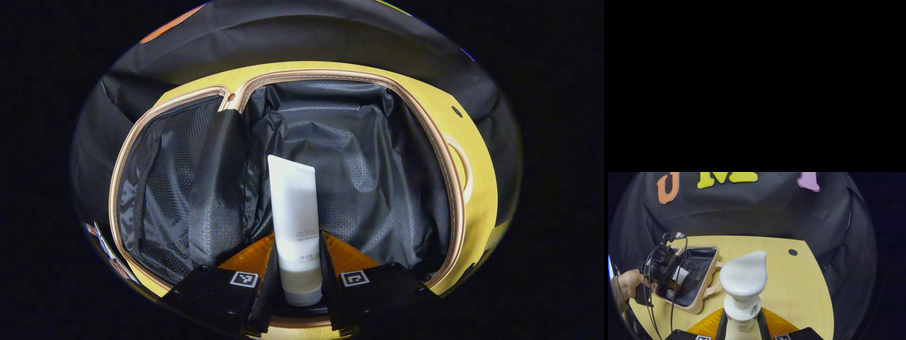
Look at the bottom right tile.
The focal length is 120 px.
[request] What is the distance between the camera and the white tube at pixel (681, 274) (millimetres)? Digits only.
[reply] 399
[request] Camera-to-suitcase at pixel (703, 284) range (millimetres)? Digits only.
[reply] 346
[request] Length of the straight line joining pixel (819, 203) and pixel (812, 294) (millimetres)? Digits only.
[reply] 608
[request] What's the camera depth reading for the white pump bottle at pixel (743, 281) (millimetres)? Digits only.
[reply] 80
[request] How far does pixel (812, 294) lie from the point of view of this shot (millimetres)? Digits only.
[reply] 423
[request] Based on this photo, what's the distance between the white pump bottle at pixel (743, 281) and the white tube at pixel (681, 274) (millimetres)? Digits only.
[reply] 442
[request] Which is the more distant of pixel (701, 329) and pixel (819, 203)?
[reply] pixel (819, 203)
